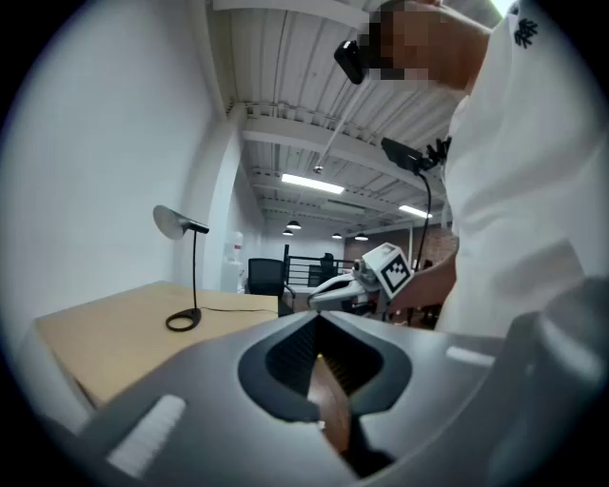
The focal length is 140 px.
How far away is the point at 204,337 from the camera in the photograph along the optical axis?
1.303 feet

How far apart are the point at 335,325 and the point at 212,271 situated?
1.575 metres

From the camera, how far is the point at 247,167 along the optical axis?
2.605 m

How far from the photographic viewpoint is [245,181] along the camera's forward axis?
2687 millimetres

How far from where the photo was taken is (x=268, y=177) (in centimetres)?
320.4

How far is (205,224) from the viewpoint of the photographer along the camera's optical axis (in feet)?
3.731

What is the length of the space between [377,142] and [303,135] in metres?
1.136

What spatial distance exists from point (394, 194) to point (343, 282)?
156.76 inches

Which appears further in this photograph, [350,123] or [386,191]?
[386,191]

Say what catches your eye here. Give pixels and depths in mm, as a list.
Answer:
- lamp (172, 222): 382 mm

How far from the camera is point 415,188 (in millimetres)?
2821

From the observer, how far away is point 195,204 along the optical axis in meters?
1.121

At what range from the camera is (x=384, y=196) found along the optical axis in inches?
138.68

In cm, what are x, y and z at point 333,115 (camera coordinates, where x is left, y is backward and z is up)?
(-34.3, -147.9, 161.2)

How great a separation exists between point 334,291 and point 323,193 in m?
3.571

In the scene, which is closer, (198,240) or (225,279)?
(198,240)

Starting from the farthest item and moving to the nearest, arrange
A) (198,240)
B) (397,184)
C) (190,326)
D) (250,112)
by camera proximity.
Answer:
(397,184), (250,112), (198,240), (190,326)

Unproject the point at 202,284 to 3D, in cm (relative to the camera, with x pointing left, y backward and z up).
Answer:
(93.4, -109.4, -39.1)
